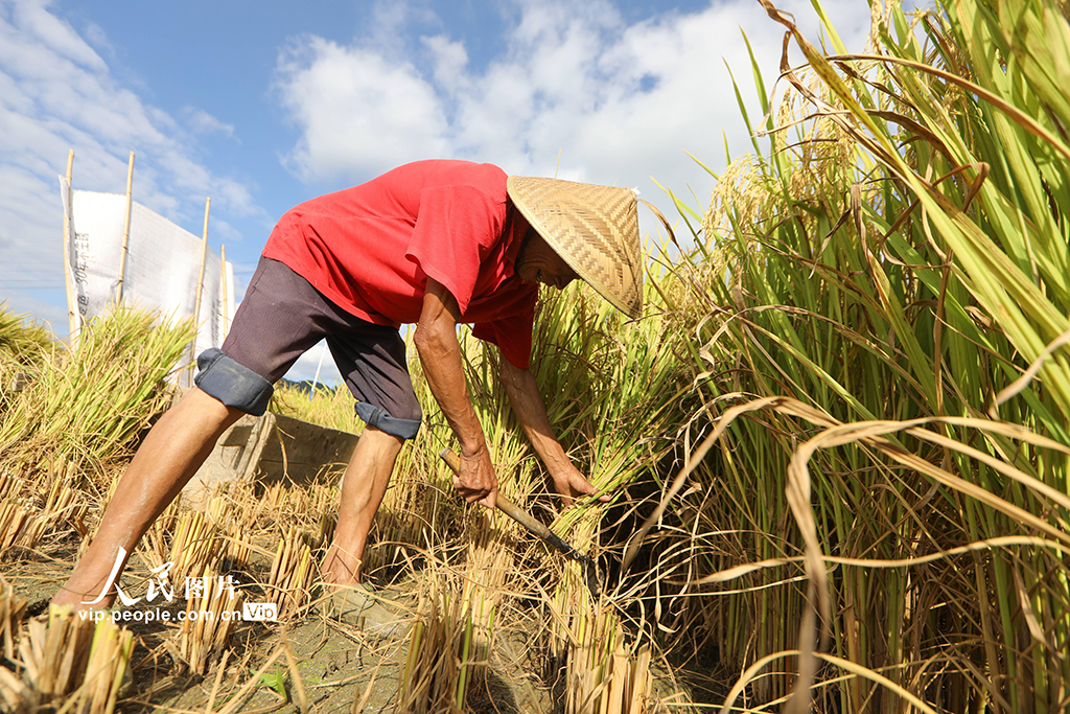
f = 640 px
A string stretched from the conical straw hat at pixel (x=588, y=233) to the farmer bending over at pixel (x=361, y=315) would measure 0.60 m.
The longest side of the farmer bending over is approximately 1.65 m.
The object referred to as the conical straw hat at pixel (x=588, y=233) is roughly 0.41 m long.
